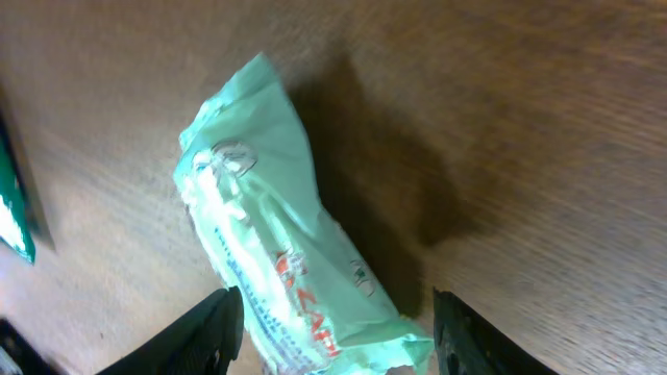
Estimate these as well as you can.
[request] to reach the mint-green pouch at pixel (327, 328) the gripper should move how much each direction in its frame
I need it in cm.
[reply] 0.1 cm to the left / 0.9 cm down / 0.2 cm forward
